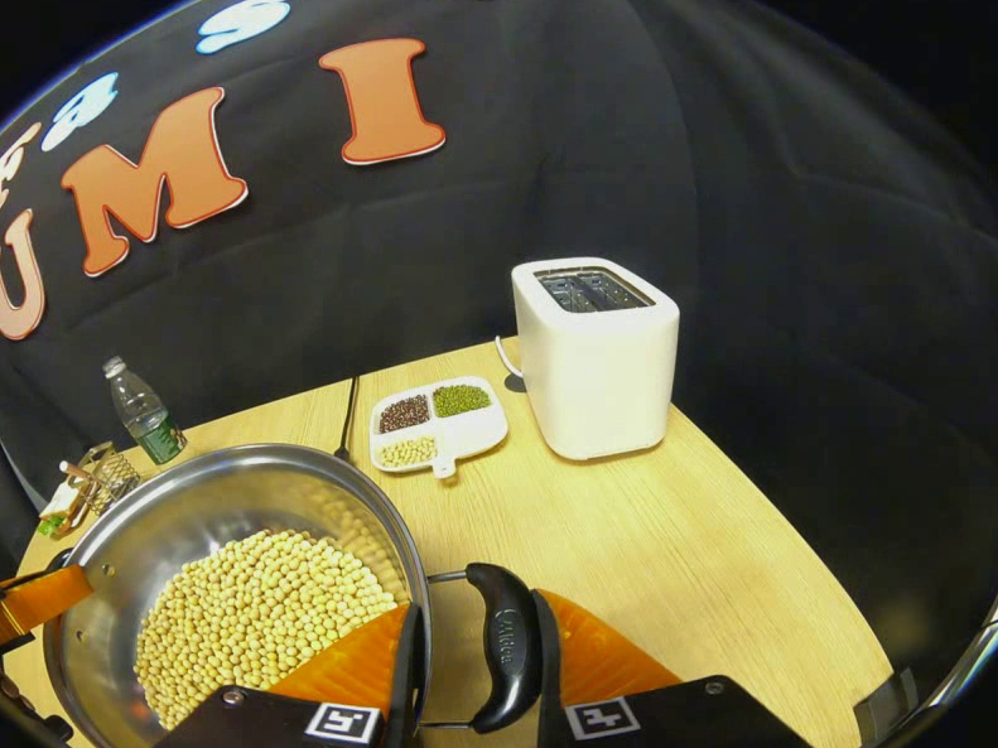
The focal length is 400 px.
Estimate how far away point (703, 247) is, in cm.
63.5
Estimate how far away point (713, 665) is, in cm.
18.3
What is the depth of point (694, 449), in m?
0.349
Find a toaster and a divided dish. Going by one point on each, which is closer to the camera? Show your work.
Toaster: pixel (596, 352), depth ≈ 27.6 cm
Divided dish: pixel (435, 423), depth ≈ 45.5 cm
Depths: 27.6 < 45.5
Closer to the camera: toaster
